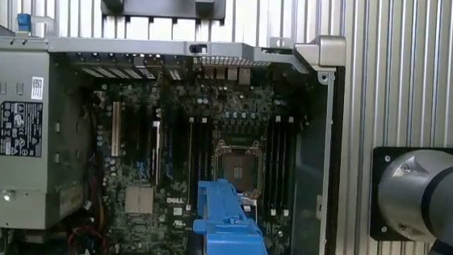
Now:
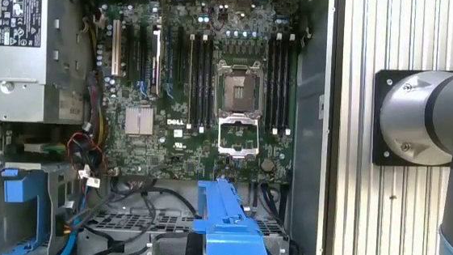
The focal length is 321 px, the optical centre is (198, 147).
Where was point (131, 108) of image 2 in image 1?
[131, 187]
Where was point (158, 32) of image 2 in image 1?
[158, 123]
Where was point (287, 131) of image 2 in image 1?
[286, 212]
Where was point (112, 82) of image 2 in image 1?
[112, 162]
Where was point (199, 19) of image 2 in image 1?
[199, 101]
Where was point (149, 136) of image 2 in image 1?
[149, 214]
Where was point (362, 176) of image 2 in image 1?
[359, 249]
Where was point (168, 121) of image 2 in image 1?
[168, 200]
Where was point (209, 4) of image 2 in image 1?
[208, 84]
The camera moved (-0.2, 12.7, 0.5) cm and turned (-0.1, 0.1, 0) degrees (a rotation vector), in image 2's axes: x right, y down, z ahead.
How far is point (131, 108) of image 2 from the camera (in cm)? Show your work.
Match in image 1: (131, 187)
Lens distortion: small
With the camera's turn undone = (131, 187) rotated by (0.1, -0.1, 0) degrees = (130, 186)
Parallax in y = 186 - 108 = 78 px
Pixels from centre = 186 - 147 = 39 px
Depth = (focal length * move down - pixels from centre * move ahead) / parallax = (321 * 12.7 - 39 * 0.5) / 78 = (4076.7 - 19.5) / 78 = 4057.2 / 78 = 52.0 cm
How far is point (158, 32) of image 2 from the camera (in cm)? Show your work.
Match in image 1: (158, 123)
Lens distortion: small
With the camera's turn undone = (158, 123) rotated by (0.1, -0.1, 0) degrees = (157, 122)
Parallax in y = 122 - 32 = 90 px
Pixels from centre = 122 - 147 = -25 px
Depth = (focal length * move down - pixels from centre * move ahead) / parallax = (321 * 12.7 - (-25) * 0.5) / 90 = (4076.7 - (-12.5)) / 90 = 4089.2 / 90 = 45.4 cm
